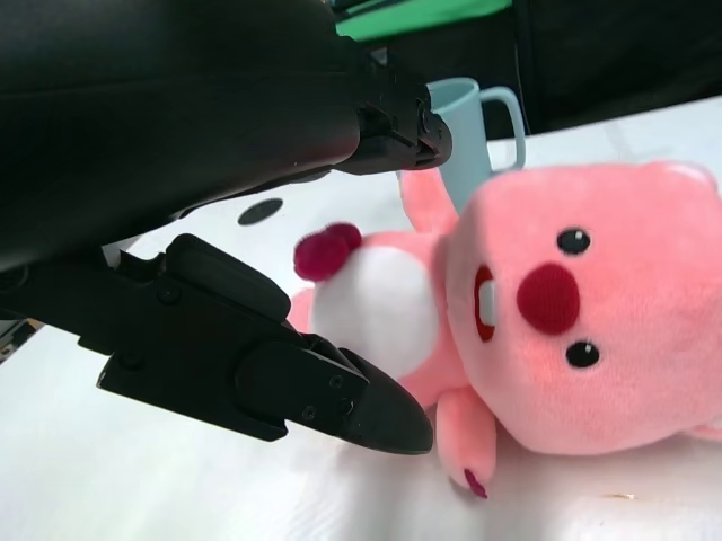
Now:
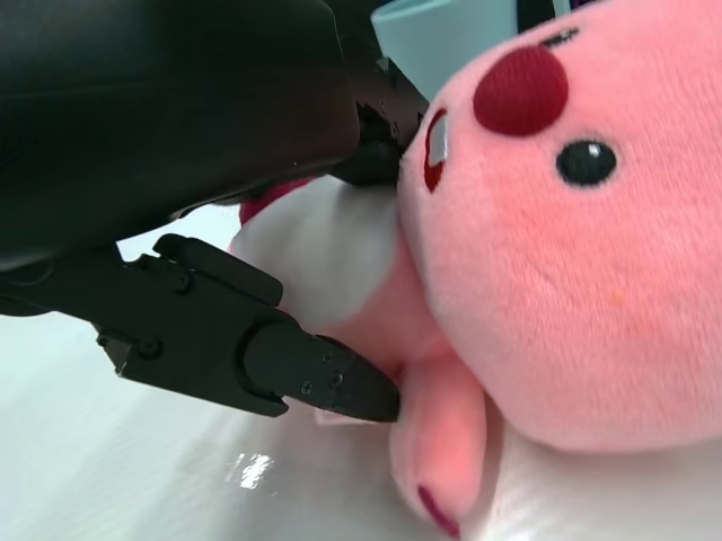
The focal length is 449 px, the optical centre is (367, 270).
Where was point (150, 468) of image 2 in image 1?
[276, 486]
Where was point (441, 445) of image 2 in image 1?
[485, 440]
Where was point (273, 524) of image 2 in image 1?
[379, 507]
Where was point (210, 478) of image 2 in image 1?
[324, 486]
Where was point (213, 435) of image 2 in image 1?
[317, 459]
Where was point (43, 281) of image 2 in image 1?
on the gripper
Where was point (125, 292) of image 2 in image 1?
on the gripper
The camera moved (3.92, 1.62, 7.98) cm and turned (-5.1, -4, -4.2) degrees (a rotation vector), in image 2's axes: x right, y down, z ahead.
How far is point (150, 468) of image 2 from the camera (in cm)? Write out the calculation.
In image 1: (276, 486)
Lens distortion: small
Corrected for the turn = (276, 486) rotated by (5.1, 4, 4.2) degrees = (298, 431)
Parallax in x = 298 − 150 = 148 px
Pixels from centre = 298 − 367 = -69 px
Depth = (focal length × move right − pixels from centre × move ahead) ÷ parallax = (449 × 3.92 − (-69) × 7.98) ÷ 148 = (1760.08 − (-550.62)) ÷ 148 = 2310.7 ÷ 148 = 15.6 cm
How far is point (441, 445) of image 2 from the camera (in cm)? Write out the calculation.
In image 1: (485, 440)
Lens distortion: small
Corrected for the turn = (485, 440) rotated by (5.1, 4, 4.2) degrees = (504, 408)
Parallax in x = 504 − 441 = 63 px
Pixels from centre = 504 − 367 = 137 px
Depth = (focal length × move right − pixels from centre × move ahead) ÷ parallax = (449 × 3.92 − 137 × 7.98) ÷ 63 = (1760.08 − 1093.26) ÷ 63 = 666.82 ÷ 63 = 10.6 cm
